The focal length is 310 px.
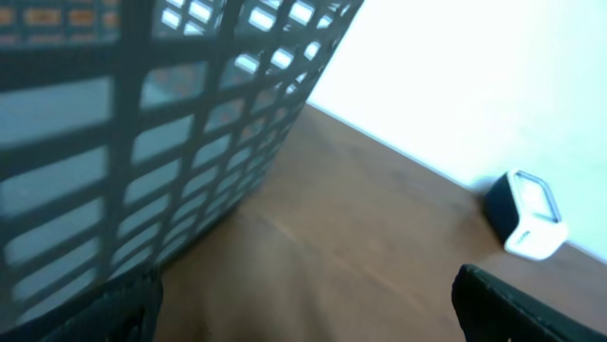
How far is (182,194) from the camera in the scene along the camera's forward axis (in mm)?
157

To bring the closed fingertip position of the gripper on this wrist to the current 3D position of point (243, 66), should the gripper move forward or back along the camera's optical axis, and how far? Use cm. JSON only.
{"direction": "forward", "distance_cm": 3.2}

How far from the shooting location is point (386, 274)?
0.333 metres

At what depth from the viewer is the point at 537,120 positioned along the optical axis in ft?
1.696

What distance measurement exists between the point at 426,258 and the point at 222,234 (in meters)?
0.250

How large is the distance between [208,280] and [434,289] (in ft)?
0.816

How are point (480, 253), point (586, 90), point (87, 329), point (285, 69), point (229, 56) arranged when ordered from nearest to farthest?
1. point (87, 329)
2. point (229, 56)
3. point (285, 69)
4. point (480, 253)
5. point (586, 90)

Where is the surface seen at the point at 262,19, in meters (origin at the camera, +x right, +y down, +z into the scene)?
(-0.017, -0.059, 0.119)

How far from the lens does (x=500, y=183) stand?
0.513m

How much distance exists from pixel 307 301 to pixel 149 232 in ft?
0.533

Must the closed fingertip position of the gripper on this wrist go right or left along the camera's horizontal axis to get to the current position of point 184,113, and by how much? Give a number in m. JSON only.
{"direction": "left", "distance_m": 0.043}

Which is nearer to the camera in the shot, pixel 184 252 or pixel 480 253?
pixel 184 252

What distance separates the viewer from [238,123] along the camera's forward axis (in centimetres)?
15.8

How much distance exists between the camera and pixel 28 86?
0.062 m

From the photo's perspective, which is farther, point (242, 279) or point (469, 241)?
point (469, 241)

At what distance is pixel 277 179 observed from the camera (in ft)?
1.256

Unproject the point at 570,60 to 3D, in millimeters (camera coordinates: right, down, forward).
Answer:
(410, -172, 472)

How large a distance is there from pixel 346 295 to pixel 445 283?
0.143 meters

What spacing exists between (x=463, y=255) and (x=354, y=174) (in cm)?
18.6

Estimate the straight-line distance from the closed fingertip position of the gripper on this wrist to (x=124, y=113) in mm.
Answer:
72

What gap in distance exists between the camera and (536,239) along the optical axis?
0.448 metres

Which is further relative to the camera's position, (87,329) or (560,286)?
(560,286)

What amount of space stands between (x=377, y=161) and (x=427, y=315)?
10.77 inches

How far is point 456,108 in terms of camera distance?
0.540 m

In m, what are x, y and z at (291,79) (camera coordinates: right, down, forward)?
(-0.009, -0.056, 0.187)

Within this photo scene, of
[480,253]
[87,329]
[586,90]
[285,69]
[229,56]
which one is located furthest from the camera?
[586,90]

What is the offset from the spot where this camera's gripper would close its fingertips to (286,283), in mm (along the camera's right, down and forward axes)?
(-16, 66, 179)
